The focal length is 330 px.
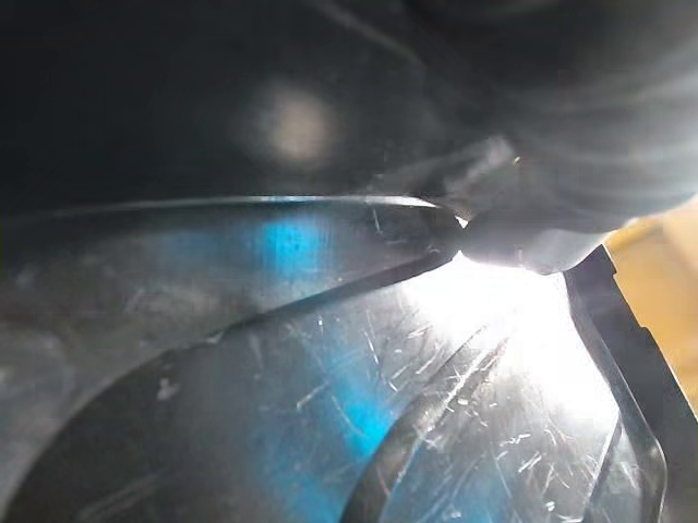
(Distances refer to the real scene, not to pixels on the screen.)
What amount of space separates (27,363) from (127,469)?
3.2 cm

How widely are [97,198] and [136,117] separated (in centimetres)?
3.0

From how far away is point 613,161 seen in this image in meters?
0.065

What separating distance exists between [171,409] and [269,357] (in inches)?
1.12

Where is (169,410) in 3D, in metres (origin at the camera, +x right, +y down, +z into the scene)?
(-0.047, 0.035, 0.082)

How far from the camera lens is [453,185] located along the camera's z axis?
100 mm

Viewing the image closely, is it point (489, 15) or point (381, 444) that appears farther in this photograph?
point (381, 444)

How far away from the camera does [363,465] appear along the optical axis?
0.096m

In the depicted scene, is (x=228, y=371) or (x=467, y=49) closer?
(x=467, y=49)

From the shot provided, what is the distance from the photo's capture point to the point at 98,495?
67 millimetres

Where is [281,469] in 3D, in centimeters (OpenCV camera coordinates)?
(-2.0, 5.2, 8.7)

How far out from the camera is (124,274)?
0.300 feet

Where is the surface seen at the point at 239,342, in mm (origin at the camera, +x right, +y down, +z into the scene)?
(-36, 22, 100)

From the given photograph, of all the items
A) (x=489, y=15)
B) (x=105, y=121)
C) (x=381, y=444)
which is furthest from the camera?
(x=381, y=444)

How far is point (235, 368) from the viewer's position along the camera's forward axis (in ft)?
0.313

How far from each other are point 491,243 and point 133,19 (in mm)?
98

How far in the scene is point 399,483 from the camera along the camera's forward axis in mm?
95

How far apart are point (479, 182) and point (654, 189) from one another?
0.039m

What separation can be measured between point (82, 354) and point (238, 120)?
0.070 metres

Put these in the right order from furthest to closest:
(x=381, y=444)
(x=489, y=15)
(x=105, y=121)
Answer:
(x=381, y=444), (x=105, y=121), (x=489, y=15)

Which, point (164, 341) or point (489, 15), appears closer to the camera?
point (489, 15)

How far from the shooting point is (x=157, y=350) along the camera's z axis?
0.089 m

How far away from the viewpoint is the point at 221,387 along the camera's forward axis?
91 mm
